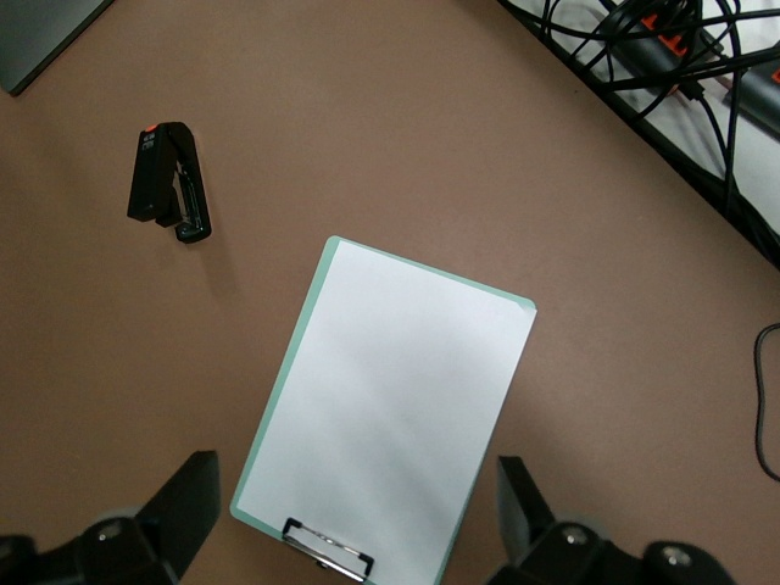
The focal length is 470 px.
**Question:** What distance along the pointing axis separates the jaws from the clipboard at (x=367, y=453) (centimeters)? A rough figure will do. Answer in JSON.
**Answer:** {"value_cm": 28}

